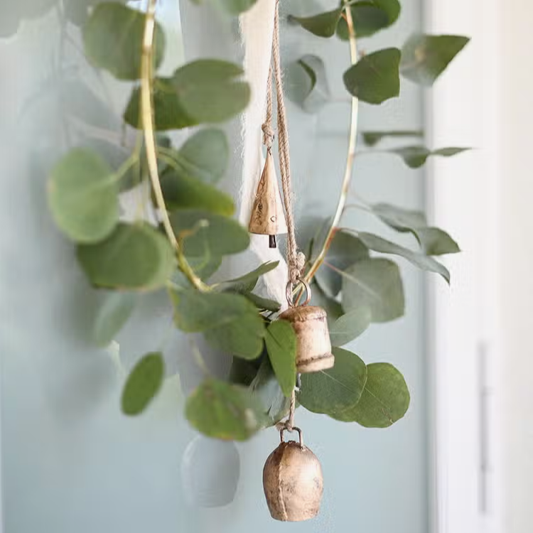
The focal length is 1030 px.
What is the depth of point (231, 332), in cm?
72.3
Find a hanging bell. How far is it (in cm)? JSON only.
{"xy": [268, 205], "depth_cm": 82.9}
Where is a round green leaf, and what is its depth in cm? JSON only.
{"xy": [128, 259], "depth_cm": 64.3}
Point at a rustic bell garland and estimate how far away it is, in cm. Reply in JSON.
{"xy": [306, 322], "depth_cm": 77.1}
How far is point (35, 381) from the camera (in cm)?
78.6
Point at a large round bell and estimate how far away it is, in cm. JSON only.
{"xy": [293, 482], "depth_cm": 78.6}
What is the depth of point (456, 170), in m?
1.044
